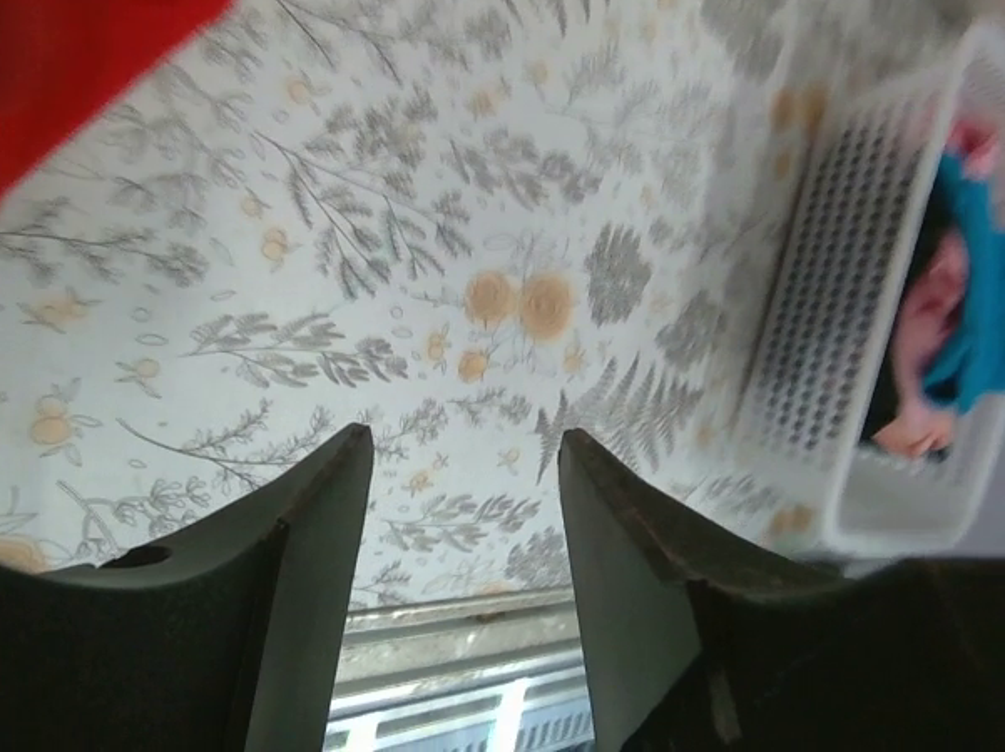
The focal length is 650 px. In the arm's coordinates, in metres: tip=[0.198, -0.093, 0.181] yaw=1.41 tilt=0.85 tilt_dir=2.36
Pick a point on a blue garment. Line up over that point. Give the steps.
Blue garment: at (965, 371)
Where the gripper would land: (245, 330)
Error right in the image ≈ 0.401 m
Error up in the image ≈ -0.043 m
Image right, in the arm's axes = (cos(yaw), sin(yaw)) = (cos(1.41), sin(1.41)) = (0.160, 0.987)
Image up, in the arm's axes = (-sin(yaw), cos(yaw)) = (-0.987, 0.160)
Move = error right × image right + error up × image up = 0.401 × (0.160, 0.987) + (-0.043) × (-0.987, 0.160) = (0.107, 0.389) m
Target = tip + move = (0.198, -0.093) + (0.107, 0.389) = (0.305, 0.296) m
Length of the move = √(0.107² + 0.389²) = 0.403 m
Lined up before moving (within 0.02 m)? 0.403 ≥ 0.02, so no
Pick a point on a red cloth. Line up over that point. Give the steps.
Red cloth: at (44, 32)
Where the gripper would land: (245, 330)
Error right in the image ≈ -0.064 m
Error up in the image ≈ 0.112 m
Image right, in the arm's axes = (cos(yaw), sin(yaw)) = (cos(1.41), sin(1.41)) = (0.160, 0.987)
Image up, in the arm's axes = (-sin(yaw), cos(yaw)) = (-0.987, 0.160)
Move = error right × image right + error up × image up = -0.064 × (0.160, 0.987) + 0.112 × (-0.987, 0.160) = (-0.121, -0.045) m
Target = tip + move = (0.198, -0.093) + (-0.121, -0.045) = (0.077, -0.138) m
Length of the move = √((-0.121)² + (-0.045)²) = 0.129 m
Lined up before moving (within 0.02 m)? 0.129 ≥ 0.02, so no
